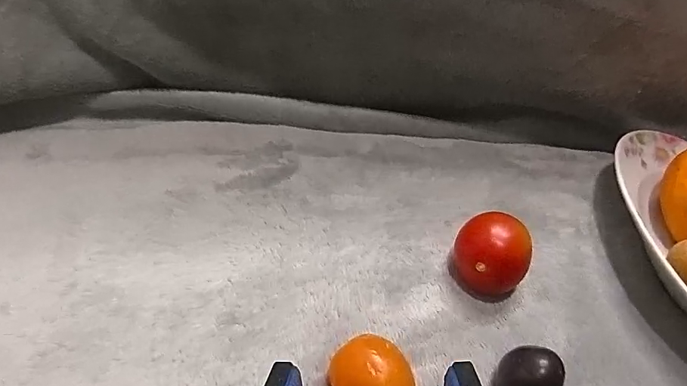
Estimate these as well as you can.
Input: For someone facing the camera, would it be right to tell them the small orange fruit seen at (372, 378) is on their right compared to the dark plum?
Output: yes
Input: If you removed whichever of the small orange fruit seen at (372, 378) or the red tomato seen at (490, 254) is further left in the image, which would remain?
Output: the red tomato
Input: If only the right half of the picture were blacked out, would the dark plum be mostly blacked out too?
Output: yes
